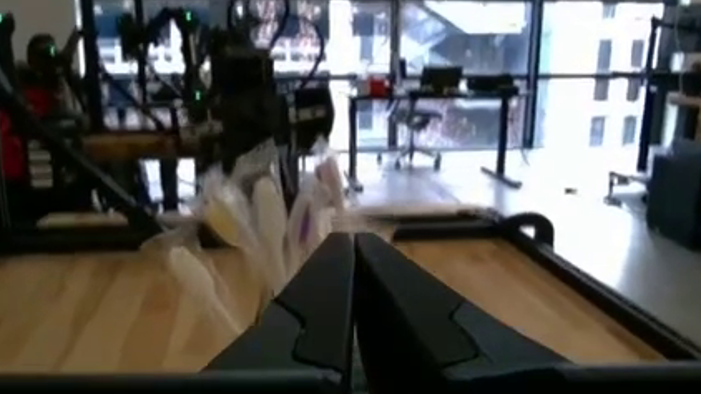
Check whether the distance from the camera to the spot at 50,301 is below 0.38 m.
no
camera to the spot at 537,138 distance pls
(Unit: metres)
4.97 m
Which is closer to where the photo was taken from, the spot at 107,218 or the spot at 600,148?
the spot at 107,218
How far is the spot at 494,192 from where the picture was taken (metres)?
4.07 m
